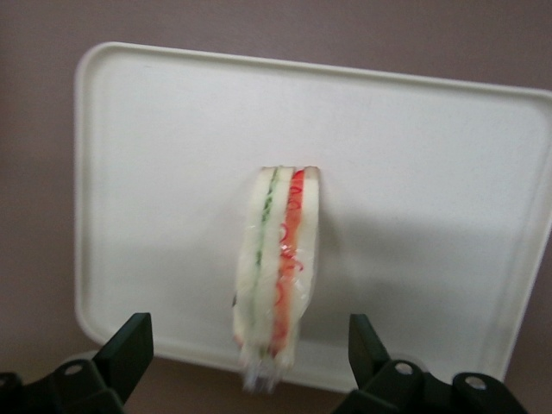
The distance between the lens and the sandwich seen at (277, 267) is 21.1 centimeters.
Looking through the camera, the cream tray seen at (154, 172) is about 28.5 centimeters away.
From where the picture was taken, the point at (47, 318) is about 33.0 centimeters away.
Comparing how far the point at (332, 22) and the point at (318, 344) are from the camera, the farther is the point at (318, 344).
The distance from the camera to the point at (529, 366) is 27.7 centimeters.
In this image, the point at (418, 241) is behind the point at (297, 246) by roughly 5.5 centimeters.
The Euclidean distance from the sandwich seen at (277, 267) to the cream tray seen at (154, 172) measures 14.6 centimeters.
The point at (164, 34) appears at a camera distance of 26.3 centimeters.
